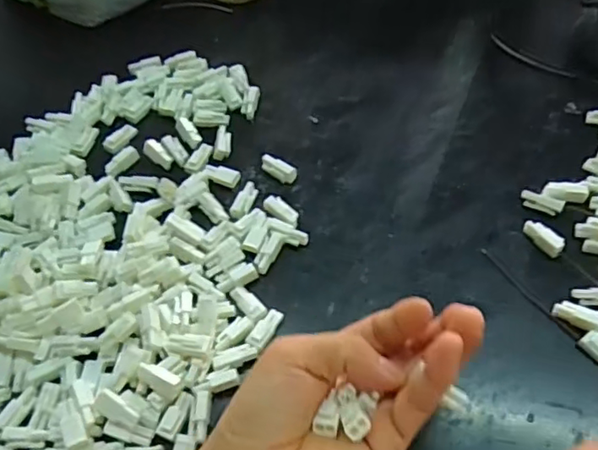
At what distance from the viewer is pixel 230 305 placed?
33.8 cm

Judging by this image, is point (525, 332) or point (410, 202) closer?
point (525, 332)

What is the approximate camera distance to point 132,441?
11.89 inches

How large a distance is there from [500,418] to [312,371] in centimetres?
11.3

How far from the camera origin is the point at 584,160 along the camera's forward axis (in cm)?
38.2

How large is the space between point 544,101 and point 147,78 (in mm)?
298

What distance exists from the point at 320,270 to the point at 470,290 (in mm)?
89

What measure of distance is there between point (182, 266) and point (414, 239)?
0.143m

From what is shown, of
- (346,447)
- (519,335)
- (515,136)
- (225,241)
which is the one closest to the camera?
(346,447)

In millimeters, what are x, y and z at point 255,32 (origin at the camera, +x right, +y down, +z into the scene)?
(-36, -161, 489)

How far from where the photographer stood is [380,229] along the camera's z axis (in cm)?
36.8

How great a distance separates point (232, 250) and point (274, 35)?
215 millimetres

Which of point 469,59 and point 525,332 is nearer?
point 525,332

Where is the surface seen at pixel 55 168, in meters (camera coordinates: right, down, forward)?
(-0.170, -0.039, 0.408)

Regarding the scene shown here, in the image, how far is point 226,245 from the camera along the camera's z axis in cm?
36.2

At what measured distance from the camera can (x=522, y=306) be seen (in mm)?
332

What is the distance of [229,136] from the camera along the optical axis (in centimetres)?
42.0

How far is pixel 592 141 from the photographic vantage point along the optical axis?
0.392 metres

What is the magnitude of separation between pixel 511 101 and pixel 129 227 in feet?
0.917

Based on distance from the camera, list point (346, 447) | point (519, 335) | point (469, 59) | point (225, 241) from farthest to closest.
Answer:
point (469, 59) → point (225, 241) → point (519, 335) → point (346, 447)

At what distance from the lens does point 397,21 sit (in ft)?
1.594

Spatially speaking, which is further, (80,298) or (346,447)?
(80,298)

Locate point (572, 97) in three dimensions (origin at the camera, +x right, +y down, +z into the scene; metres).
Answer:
(0.196, -0.091, 0.418)
